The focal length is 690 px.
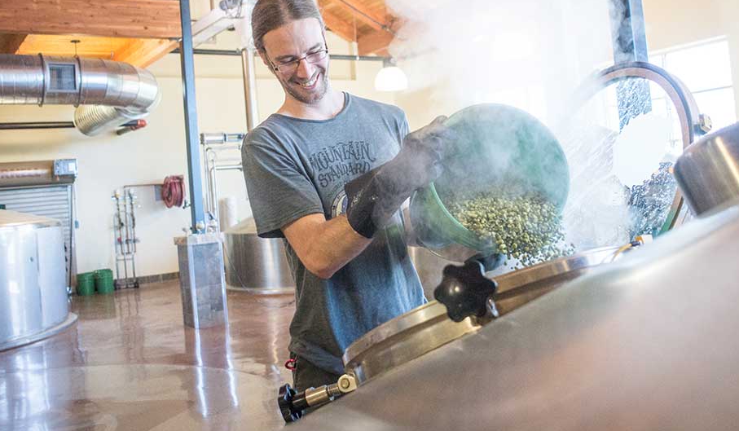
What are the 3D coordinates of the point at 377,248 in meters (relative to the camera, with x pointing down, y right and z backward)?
(0.07, 0.02, -1.46)

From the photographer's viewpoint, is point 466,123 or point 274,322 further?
point 274,322

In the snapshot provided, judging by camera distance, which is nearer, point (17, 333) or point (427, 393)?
point (427, 393)

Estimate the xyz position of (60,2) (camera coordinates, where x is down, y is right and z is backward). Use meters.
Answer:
(-1.91, -2.75, -6.15)

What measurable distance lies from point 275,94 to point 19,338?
6317 millimetres

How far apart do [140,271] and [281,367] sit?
6793 mm

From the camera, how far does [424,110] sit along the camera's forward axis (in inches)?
344

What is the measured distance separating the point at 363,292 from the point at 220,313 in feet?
16.1

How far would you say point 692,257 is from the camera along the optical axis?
1.71ft

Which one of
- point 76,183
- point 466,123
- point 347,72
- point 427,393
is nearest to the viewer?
point 427,393

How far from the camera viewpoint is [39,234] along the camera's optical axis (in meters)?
6.78

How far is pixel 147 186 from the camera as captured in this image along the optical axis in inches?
417

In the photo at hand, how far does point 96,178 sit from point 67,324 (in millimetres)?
3831

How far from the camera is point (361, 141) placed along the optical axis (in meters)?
1.53

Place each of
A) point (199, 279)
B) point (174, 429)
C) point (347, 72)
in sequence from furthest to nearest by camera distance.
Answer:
point (347, 72), point (199, 279), point (174, 429)

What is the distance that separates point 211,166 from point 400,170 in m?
9.87

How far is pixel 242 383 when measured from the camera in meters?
4.14

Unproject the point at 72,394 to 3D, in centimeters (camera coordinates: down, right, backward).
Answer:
(109, -180, -427)

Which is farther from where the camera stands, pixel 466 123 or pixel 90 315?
pixel 90 315

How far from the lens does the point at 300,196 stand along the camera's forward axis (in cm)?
139

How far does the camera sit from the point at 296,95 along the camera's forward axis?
1.50m

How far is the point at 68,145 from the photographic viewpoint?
1005 cm

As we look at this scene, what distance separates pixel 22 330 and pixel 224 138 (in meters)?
3.46
